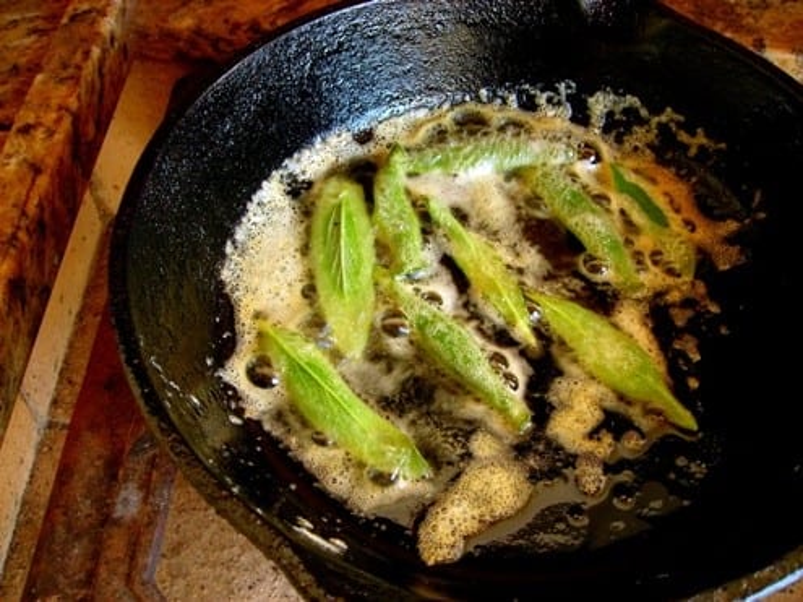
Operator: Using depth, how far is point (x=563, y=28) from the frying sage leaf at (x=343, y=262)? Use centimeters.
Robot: approximately 10.8 centimeters
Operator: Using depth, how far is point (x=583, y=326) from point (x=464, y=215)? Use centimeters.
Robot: approximately 5.8 centimeters
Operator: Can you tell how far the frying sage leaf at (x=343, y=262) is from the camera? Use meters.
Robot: approximately 0.451 meters
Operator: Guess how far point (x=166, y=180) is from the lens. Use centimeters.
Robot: approximately 43.0 centimeters
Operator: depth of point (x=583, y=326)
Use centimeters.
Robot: approximately 43.9 centimeters
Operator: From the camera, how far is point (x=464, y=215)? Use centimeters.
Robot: approximately 47.4 centimeters
